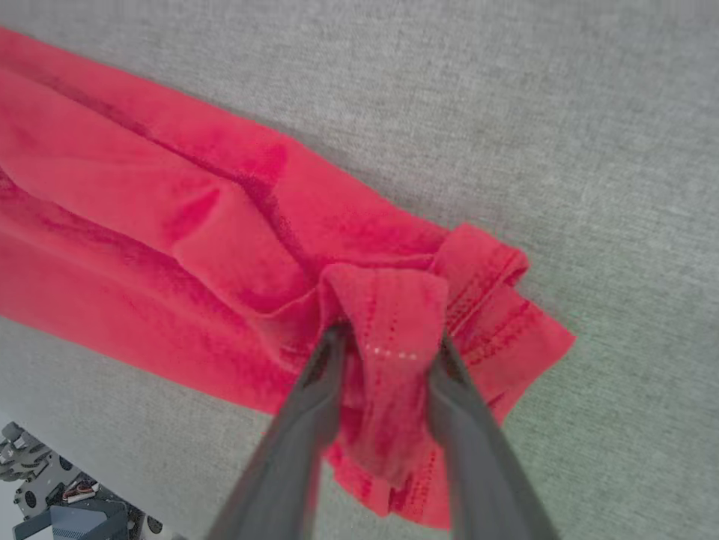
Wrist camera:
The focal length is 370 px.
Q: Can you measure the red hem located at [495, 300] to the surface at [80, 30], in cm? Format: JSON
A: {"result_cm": 20.5}
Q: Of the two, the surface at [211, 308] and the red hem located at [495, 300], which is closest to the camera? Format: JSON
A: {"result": "red hem located at [495, 300]"}
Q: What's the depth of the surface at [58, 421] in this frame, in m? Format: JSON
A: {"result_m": 0.201}
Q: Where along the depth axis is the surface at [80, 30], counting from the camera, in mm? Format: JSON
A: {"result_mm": 160}
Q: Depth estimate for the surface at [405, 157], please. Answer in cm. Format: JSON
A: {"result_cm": 12.2}
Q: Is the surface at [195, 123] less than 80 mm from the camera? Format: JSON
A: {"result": false}
